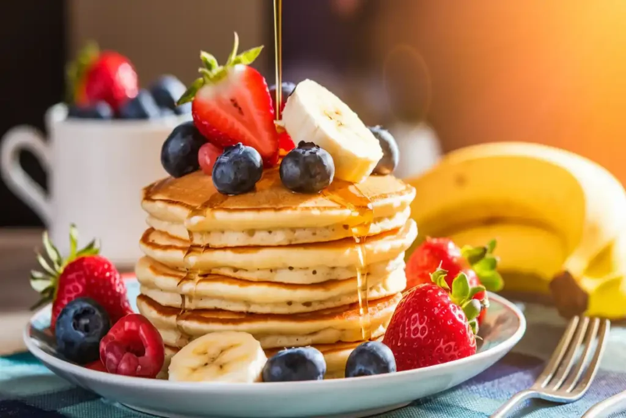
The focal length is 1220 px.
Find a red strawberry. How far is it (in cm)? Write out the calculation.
Pixel: (234, 104)
Edges: (203, 51), (268, 165)
Size in pixels = √((268 - 203)² + (165 - 51)²) = 131 px
Physical size ≈ 4.4 cm
Distance from the camera = focal length · physical size / size in pixels = 1220 · 4.4 / 131 = 41.0 cm
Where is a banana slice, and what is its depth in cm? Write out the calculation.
Pixel: (331, 130)
Edges: (292, 93), (372, 170)
Size in pixels = √((372 - 292)² + (170 - 93)²) = 111 px
Physical size ≈ 3.7 cm
Distance from the camera = focal length · physical size / size in pixels = 1220 · 3.7 / 111 = 40.7 cm
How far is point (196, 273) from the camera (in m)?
0.391
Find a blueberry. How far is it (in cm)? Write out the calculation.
Pixel: (81, 330)
Edges: (74, 362), (88, 297)
Size in pixels = √((88 - 74)² + (362 - 297)²) = 66 px
Physical size ≈ 2.2 cm
Distance from the camera = focal length · physical size / size in pixels = 1220 · 2.2 / 66 = 40.7 cm
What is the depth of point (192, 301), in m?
0.391
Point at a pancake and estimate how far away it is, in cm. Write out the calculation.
Pixel: (277, 255)
Edges: (147, 255), (412, 242)
Size in pixels = √((412 - 147)² + (255 - 242)²) = 265 px
Physical size ≈ 8.4 cm
Distance from the camera = focal length · physical size / size in pixels = 1220 · 8.4 / 265 = 38.7 cm
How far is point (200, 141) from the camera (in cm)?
42.1
